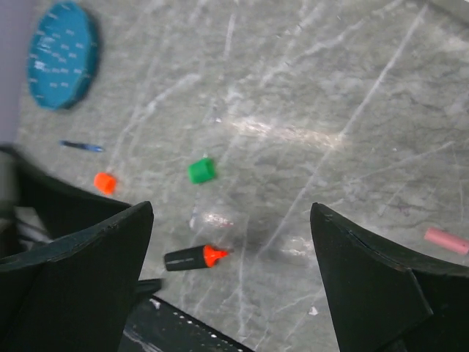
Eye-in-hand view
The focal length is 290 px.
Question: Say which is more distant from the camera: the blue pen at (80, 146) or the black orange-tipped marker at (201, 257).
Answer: the blue pen

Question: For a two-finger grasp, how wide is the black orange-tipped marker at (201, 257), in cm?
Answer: around 2.7 cm

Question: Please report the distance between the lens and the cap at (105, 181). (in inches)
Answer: around 17.8 in

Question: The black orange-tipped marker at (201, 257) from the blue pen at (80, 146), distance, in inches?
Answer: around 12.2 in

